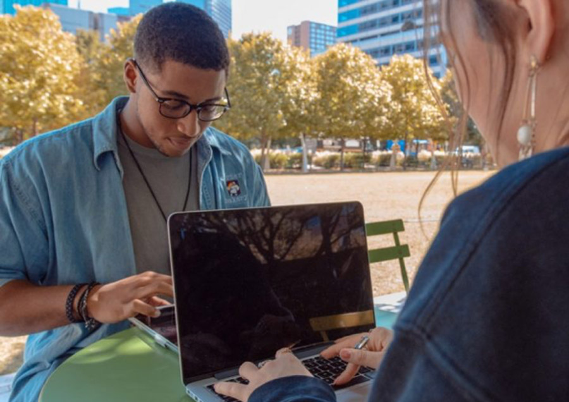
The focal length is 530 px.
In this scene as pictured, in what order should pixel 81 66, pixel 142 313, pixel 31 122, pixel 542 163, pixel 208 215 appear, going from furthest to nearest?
pixel 81 66 → pixel 31 122 → pixel 142 313 → pixel 208 215 → pixel 542 163

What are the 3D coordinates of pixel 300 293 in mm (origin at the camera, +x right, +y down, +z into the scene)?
(37, 215, 1238)

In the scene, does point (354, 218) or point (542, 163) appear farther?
point (354, 218)

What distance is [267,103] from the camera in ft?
63.4

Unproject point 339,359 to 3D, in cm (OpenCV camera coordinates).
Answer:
(13, 36, 122)

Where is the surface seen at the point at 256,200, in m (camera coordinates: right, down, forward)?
(-0.11, 0.00, 2.15)

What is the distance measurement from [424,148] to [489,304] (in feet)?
108

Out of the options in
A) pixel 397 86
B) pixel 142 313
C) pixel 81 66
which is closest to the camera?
pixel 142 313

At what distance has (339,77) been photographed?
75.4ft

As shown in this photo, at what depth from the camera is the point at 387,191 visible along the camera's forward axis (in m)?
14.2

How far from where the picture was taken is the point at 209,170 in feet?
6.70

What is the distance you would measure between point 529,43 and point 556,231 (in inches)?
8.8

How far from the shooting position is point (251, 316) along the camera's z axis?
3.83ft

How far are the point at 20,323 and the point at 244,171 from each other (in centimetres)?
98

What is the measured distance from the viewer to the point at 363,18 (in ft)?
167

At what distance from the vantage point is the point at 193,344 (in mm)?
1104

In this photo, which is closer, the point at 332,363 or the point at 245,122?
the point at 332,363

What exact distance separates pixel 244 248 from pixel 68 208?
0.77m

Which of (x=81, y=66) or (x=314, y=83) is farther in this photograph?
(x=314, y=83)

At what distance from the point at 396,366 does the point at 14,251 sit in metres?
1.45

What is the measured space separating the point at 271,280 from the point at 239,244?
11cm

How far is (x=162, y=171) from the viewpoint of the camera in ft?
6.42

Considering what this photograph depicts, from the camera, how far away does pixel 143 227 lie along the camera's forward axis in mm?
1847
